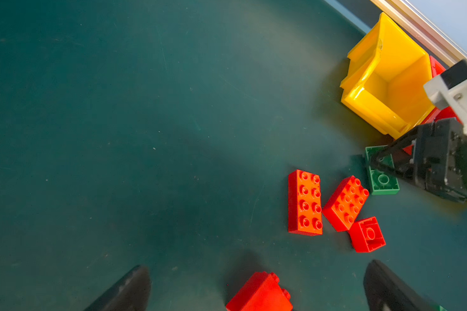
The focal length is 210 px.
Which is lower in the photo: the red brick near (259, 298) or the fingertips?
the red brick near (259, 298)
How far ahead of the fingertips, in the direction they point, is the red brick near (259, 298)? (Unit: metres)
0.037 m
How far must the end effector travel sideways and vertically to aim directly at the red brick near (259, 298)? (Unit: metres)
right by 0.005 m, then down by 0.087 m
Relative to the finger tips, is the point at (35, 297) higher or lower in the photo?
lower
